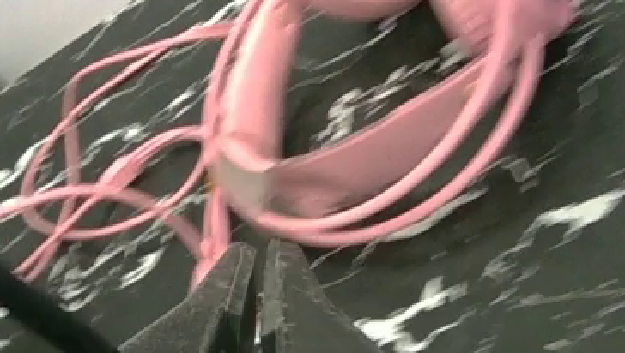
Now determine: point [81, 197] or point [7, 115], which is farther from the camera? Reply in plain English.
Between point [81, 197] and point [7, 115], the more distant from the lens is point [7, 115].

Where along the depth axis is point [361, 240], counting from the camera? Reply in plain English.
From where the picture was taken, point [361, 240] is about 33.0 centimeters away.

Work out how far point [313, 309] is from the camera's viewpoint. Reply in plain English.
The distance from the camera to point [313, 309] is 10.3 centimeters.

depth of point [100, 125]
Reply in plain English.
Seen from the camera, point [100, 125] lies at a depth of 51.7 centimeters.

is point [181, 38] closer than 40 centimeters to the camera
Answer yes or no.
No

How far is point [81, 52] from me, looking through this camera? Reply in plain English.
Looking through the camera, point [81, 52] is about 59.4 centimeters away.

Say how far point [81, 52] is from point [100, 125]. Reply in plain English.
The 3D distance between point [81, 52] and point [100, 125] comes to 10.7 centimeters.

